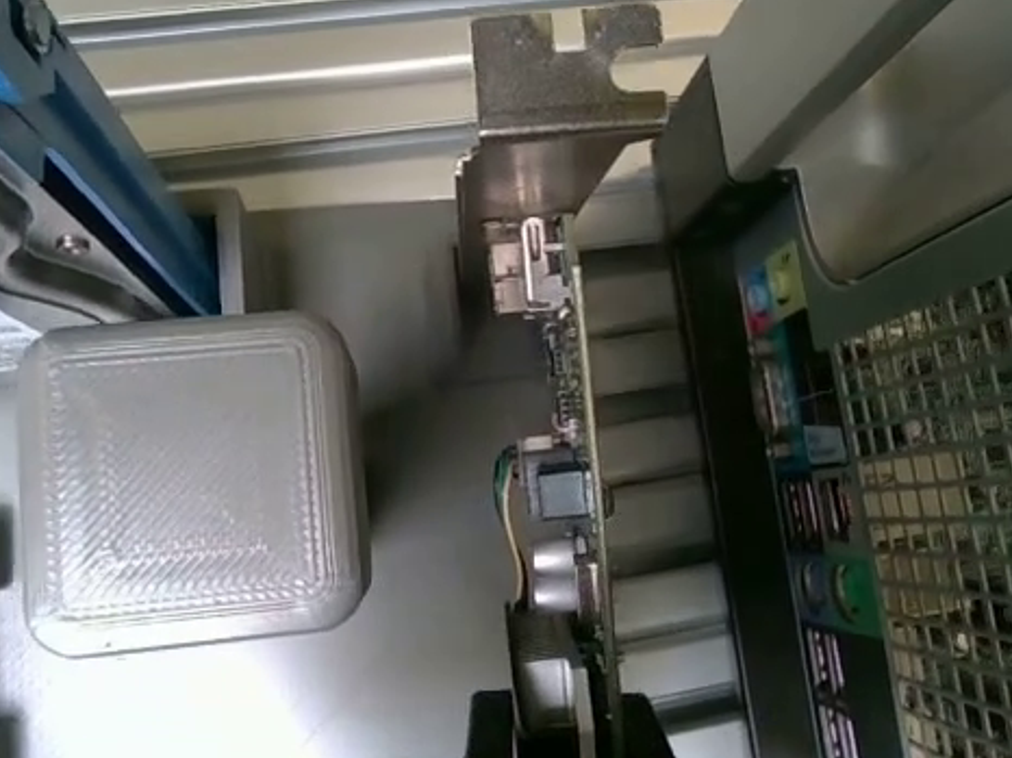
Input: For grasp planning: is the width of the white ribbed square block at (196,481) more than 1.6 in?
Output: No
Input: How do I get the white ribbed square block at (196,481) to the location of the coloured ports at (793,502)? Answer in camera directions: left/right, up/down, forward/back. (in inches)
Output: 4 in right, 1 in down, 5 in forward
